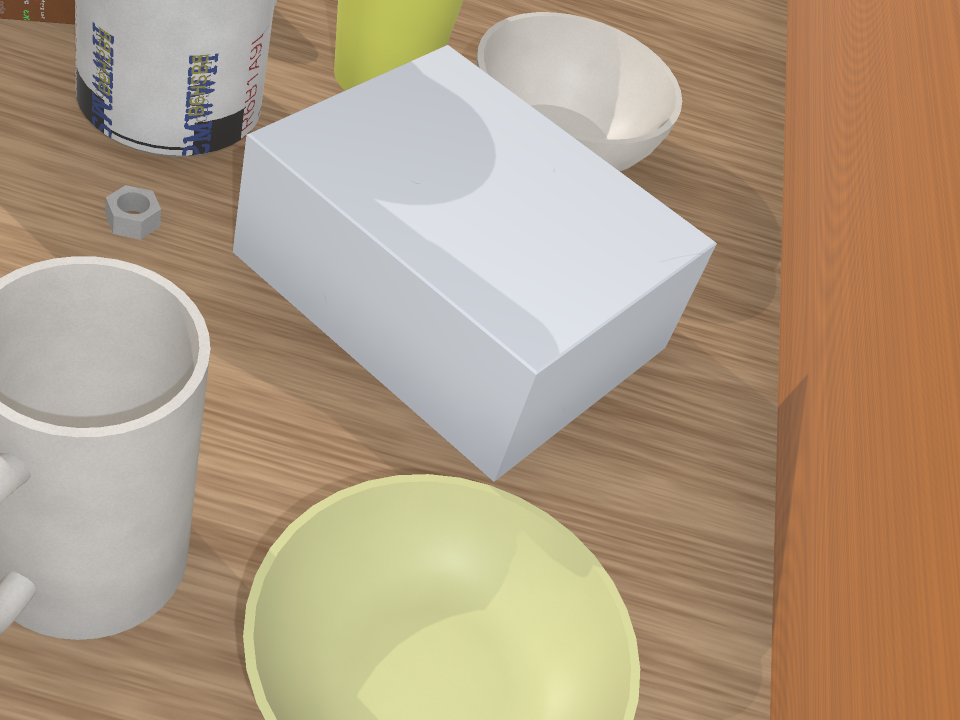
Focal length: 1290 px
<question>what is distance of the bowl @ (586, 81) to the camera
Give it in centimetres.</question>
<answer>63.9 centimeters</answer>
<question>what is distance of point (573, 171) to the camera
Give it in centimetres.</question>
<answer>51.1 centimeters</answer>
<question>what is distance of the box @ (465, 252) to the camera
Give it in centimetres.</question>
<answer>46.5 centimeters</answer>
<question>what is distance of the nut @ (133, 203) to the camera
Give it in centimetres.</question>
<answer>52.7 centimeters</answer>
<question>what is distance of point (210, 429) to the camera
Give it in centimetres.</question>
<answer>46.6 centimeters</answer>
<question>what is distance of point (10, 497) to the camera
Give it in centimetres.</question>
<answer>35.1 centimeters</answer>
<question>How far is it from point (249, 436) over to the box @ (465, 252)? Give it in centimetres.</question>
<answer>10.3 centimeters</answer>
